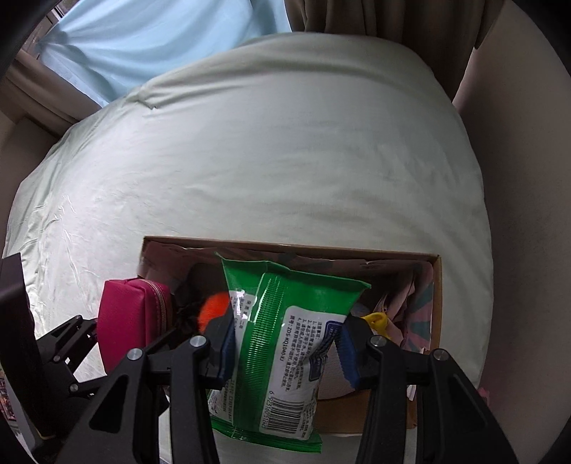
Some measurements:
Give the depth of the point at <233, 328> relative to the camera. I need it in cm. 8.8
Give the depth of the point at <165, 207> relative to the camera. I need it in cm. 31.6
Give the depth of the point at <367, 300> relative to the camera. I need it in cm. 22.5
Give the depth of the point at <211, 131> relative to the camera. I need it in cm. 33.4
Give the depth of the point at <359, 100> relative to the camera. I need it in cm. 29.6
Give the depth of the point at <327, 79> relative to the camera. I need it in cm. 31.9
